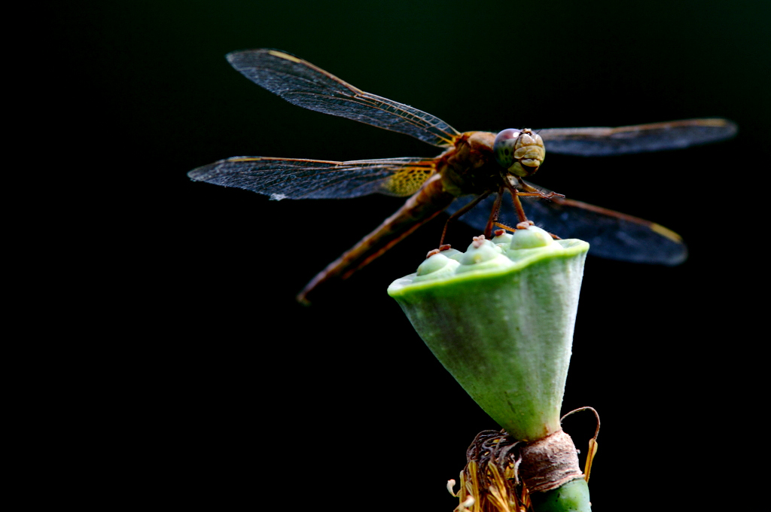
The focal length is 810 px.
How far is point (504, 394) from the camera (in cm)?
6.7
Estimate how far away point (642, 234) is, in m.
0.111
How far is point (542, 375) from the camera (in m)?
0.067
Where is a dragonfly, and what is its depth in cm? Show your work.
Position in the image: (454, 172)
Edge pixels: (192, 172), (728, 137)
Apparent size = √((728 - 192)² + (172 - 137)²) = 537 px
Real size ≈ 6.5 cm
Depth = focal length · real size / apparent size = 810 · 6.5 / 537 = 9.8 cm
